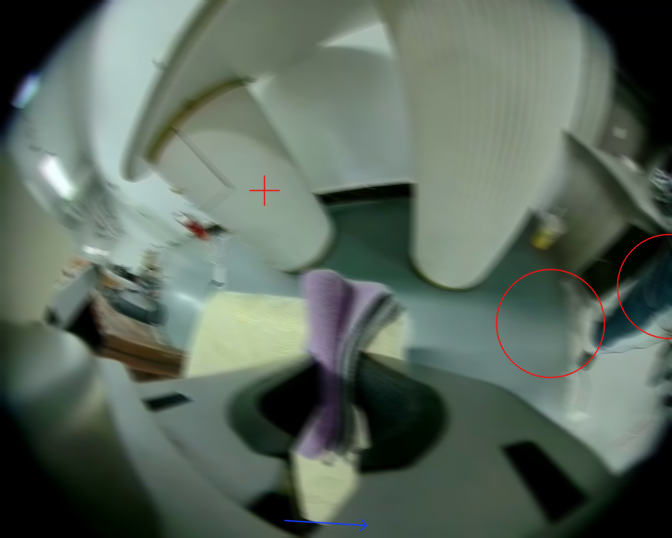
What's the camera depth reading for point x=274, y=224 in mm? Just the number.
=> 522
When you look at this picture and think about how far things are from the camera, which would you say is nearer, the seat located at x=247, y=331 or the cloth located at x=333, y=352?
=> cloth
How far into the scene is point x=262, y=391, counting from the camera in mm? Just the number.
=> 52
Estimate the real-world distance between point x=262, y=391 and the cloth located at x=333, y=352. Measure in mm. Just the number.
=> 49
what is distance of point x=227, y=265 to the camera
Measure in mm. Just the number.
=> 1100
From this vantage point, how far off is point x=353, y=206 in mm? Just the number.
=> 862
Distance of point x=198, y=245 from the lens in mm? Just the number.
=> 1647
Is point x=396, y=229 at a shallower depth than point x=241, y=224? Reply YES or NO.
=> NO.
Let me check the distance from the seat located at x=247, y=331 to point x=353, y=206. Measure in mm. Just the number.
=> 849
